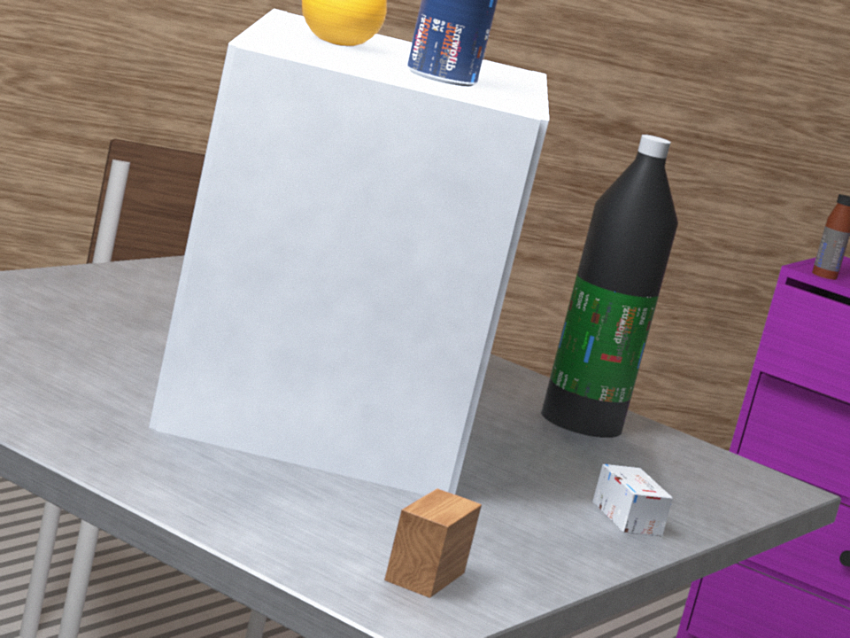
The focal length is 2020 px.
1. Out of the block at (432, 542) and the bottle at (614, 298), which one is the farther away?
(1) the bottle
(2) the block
1
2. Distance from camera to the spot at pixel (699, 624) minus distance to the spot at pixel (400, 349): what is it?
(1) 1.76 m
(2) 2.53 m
1
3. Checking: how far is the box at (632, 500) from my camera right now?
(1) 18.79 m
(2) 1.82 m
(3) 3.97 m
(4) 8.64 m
2
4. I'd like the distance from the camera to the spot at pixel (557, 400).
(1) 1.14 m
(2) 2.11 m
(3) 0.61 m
2
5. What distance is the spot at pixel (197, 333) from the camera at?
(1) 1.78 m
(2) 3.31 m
1
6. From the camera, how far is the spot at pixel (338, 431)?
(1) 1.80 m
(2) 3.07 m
1
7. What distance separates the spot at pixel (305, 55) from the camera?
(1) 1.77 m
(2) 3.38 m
1
